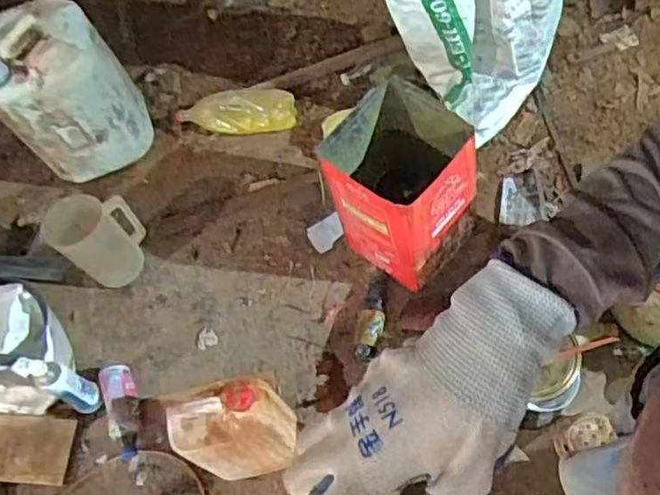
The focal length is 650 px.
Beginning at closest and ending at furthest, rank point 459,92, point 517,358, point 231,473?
1. point 517,358
2. point 231,473
3. point 459,92

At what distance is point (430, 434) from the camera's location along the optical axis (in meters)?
0.274

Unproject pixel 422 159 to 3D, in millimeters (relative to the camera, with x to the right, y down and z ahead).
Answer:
(218, -196, 1491)

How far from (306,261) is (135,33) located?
0.804m

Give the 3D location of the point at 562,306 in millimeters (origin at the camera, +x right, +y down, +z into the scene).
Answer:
(104, 26, 276)

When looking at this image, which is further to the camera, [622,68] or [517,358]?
[622,68]

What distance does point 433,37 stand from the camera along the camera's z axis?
1.494m

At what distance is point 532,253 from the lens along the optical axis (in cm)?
29.4

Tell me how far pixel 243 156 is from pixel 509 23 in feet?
2.346

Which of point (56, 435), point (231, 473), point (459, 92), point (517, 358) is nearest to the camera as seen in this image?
point (517, 358)

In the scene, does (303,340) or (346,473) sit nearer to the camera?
(346,473)

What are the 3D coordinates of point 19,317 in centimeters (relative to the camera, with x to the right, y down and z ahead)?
(-66.3, 16.3, 155.5)

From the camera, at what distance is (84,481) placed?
1.404 meters

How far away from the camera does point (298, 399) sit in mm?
1401

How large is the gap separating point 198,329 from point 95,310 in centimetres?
23.2

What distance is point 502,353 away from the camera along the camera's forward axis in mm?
273

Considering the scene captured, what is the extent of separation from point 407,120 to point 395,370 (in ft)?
3.810

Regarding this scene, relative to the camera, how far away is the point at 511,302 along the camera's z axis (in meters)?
0.280

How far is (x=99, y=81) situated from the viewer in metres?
1.599

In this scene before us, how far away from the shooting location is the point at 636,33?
5.682 ft

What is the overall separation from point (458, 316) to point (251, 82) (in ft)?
5.380

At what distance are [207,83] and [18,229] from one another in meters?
0.591

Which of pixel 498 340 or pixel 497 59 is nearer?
pixel 498 340
